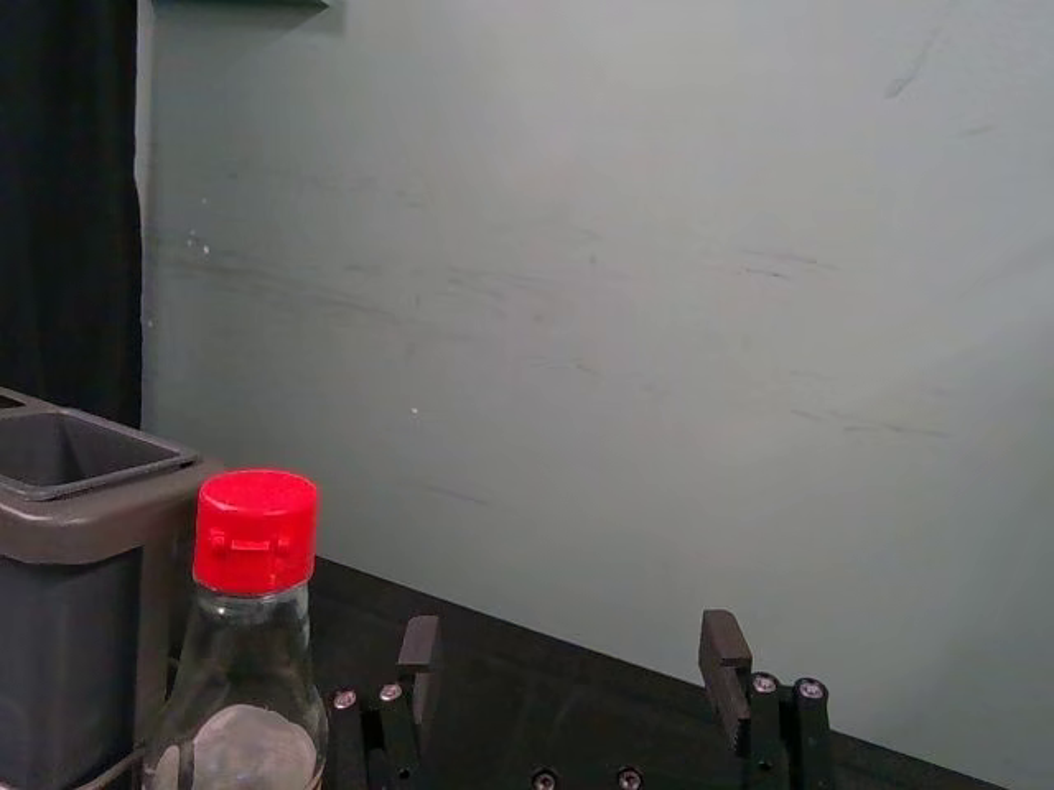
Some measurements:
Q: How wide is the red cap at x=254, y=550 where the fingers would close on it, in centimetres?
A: That'd be about 3cm.
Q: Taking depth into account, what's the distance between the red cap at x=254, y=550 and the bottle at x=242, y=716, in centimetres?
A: approx 5cm
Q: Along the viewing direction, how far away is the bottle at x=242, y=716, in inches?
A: Its depth is about 6in.
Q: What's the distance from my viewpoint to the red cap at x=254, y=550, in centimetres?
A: 15cm.
